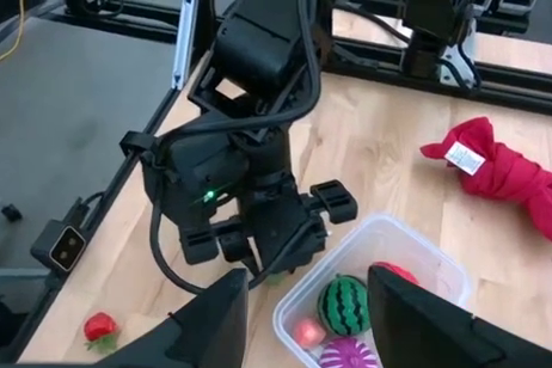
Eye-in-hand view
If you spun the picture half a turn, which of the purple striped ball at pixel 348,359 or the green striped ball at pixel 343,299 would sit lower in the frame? the green striped ball
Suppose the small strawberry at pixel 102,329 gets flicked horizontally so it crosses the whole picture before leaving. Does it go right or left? right
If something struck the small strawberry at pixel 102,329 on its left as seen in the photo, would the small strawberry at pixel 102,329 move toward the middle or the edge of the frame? the middle
